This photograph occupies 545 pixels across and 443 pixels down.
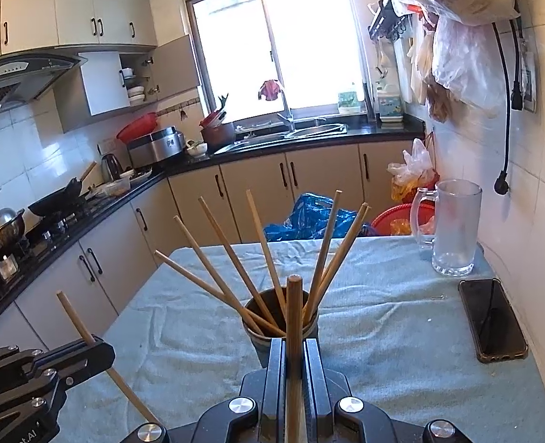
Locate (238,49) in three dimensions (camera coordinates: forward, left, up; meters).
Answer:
(1.872, 0.260, 1.264)

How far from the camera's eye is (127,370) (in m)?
0.377

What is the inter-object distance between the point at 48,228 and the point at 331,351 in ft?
4.272

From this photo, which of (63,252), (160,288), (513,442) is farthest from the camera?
(63,252)

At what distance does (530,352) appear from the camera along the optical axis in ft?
0.804

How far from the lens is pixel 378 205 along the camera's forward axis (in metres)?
1.460

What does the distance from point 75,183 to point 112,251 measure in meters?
0.370

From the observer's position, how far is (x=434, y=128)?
42.12 inches

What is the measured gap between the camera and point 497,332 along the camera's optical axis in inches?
11.29

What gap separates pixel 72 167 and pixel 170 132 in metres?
0.676

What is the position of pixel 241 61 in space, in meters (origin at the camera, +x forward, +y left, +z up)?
(1.903, 0.231, 1.174)

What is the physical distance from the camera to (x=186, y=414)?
294 millimetres

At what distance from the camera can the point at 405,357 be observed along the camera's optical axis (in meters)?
0.311

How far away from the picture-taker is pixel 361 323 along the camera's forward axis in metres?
0.382

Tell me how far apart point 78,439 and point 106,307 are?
3.215 ft

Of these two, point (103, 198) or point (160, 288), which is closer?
point (160, 288)

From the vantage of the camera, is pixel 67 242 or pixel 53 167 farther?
pixel 53 167

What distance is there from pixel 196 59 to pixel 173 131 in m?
0.697

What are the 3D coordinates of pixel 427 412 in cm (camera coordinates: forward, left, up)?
(23.3, -16.7, -19.8)

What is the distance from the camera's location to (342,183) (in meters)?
1.459

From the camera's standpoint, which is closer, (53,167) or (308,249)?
(308,249)

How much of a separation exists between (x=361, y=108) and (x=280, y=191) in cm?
82.9

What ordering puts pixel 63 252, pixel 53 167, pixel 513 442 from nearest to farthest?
pixel 513 442, pixel 63 252, pixel 53 167
